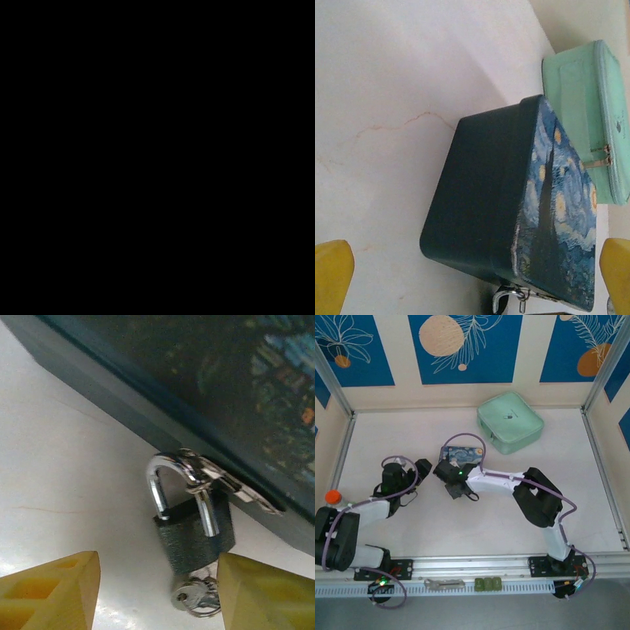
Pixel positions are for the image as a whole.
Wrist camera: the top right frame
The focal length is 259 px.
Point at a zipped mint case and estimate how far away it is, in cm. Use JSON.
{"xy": [589, 118], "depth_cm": 36.7}
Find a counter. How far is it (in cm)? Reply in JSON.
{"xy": [359, 79], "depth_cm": 15.5}
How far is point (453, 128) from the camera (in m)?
0.221
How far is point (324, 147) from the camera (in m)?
0.135
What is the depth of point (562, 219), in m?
0.196
